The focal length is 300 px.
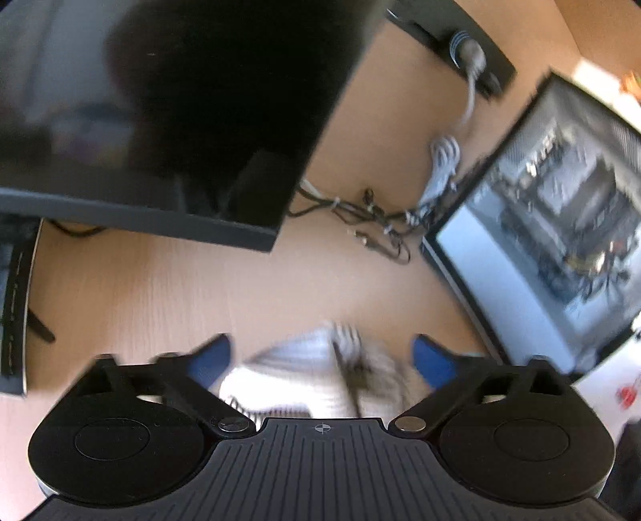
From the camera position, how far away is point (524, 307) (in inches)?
14.00

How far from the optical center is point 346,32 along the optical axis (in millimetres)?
130

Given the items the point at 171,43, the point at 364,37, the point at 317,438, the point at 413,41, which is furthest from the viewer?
the point at 413,41

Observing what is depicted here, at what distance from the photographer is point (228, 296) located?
0.273 m

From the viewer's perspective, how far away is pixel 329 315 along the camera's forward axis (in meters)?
0.320

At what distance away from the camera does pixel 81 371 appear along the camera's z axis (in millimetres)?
156

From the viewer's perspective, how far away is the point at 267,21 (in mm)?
116

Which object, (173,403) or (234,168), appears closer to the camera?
(173,403)

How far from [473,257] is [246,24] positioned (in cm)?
45.6

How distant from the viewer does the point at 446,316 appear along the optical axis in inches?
16.93

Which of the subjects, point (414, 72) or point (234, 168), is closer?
point (234, 168)

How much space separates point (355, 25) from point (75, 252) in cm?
29.1

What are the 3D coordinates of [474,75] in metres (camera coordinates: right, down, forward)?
(0.206, -0.253, 0.302)

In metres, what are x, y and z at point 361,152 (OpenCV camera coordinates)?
(0.063, -0.177, 0.444)

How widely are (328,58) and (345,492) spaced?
0.184m

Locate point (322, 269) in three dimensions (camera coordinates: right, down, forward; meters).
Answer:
(0.002, 0.006, 0.369)

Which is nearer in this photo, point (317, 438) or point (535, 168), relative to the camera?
point (317, 438)

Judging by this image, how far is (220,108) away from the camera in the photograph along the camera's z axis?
141 mm

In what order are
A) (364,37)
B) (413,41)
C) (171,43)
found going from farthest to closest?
(413,41) → (364,37) → (171,43)

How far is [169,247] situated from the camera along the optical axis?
27.6cm

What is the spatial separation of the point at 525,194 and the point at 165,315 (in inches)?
19.33

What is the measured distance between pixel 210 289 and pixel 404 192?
0.404 meters

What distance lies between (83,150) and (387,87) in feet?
1.262
